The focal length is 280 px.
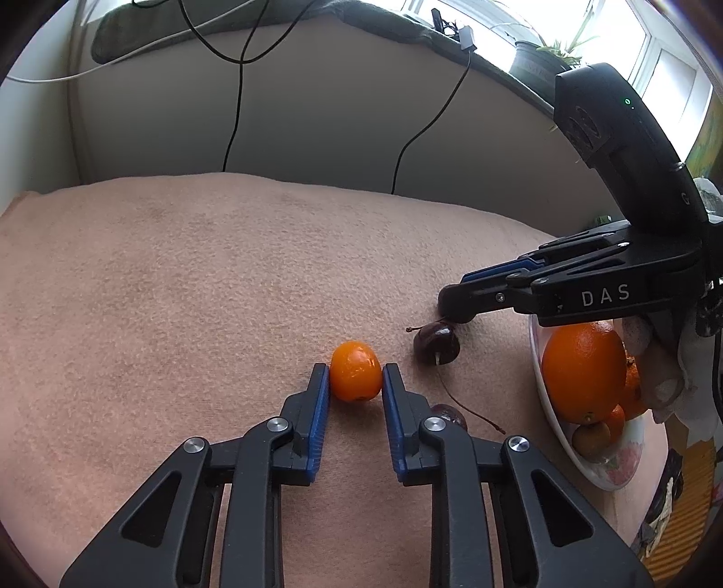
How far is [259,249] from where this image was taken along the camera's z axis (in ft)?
0.533

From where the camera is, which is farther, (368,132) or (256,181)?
(368,132)

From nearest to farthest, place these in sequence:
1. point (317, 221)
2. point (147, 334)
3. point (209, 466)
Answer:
1. point (209, 466)
2. point (147, 334)
3. point (317, 221)

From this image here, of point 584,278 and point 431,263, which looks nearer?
point 584,278

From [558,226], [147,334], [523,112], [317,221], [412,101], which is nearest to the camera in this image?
[147,334]

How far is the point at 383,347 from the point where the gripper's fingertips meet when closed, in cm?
2.5

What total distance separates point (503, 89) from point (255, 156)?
0.378 metres

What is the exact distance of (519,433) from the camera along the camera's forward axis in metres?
0.134

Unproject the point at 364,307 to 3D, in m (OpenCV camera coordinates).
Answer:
(0.005, 0.004, 0.160)

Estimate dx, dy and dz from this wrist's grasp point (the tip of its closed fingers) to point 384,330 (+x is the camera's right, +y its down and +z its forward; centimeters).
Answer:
(1.6, -1.8, 2.4)

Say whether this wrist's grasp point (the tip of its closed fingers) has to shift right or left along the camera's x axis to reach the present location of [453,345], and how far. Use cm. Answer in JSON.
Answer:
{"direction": "right", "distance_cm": 5.2}

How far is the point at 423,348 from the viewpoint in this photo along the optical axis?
14.0cm

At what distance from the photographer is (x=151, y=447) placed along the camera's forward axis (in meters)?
0.080

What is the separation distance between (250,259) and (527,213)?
0.597 m

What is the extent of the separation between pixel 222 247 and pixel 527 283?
0.167 metres

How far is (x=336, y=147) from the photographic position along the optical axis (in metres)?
0.328

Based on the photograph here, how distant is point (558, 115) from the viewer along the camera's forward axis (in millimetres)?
108

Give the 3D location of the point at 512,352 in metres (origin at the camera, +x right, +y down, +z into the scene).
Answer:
(0.112, 0.037, 0.174)

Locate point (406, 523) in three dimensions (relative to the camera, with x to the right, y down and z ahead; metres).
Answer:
(0.022, 0.098, 0.092)

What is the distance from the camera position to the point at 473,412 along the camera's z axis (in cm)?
13.7

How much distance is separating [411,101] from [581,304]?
341 mm

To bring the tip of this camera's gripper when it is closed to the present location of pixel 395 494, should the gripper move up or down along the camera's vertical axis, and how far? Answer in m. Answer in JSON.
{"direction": "down", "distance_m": 0.051}

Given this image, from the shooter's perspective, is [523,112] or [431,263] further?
[523,112]

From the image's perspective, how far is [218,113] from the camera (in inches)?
9.78

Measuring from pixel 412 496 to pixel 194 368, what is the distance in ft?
0.377

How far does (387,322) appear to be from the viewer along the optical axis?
0.159 metres

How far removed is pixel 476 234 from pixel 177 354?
27.1cm
